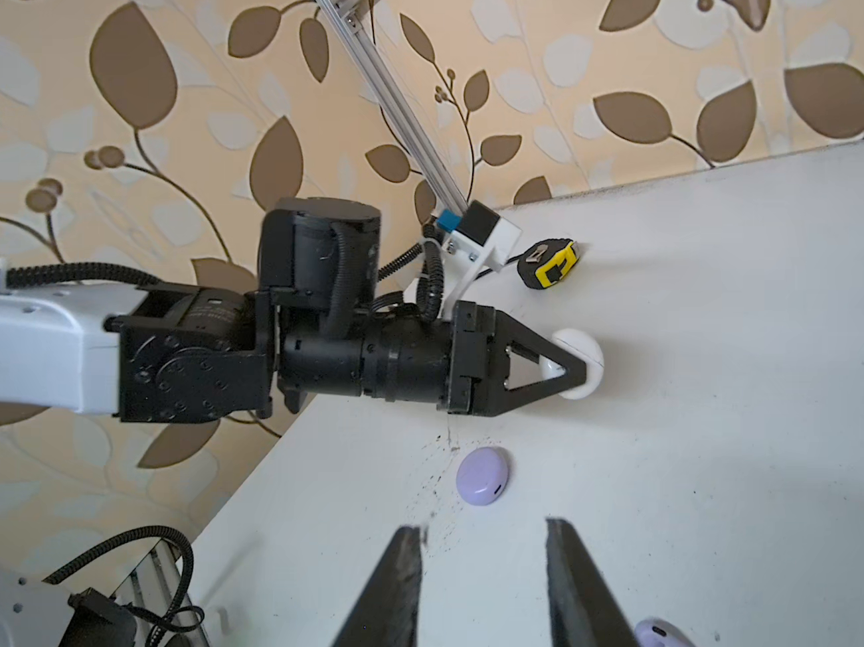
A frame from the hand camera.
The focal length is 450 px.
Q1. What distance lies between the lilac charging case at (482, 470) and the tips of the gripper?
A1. 32.3 centimetres.

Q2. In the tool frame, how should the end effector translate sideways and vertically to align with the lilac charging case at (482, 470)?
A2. Right by 0.3 centimetres, down by 22.3 centimetres.

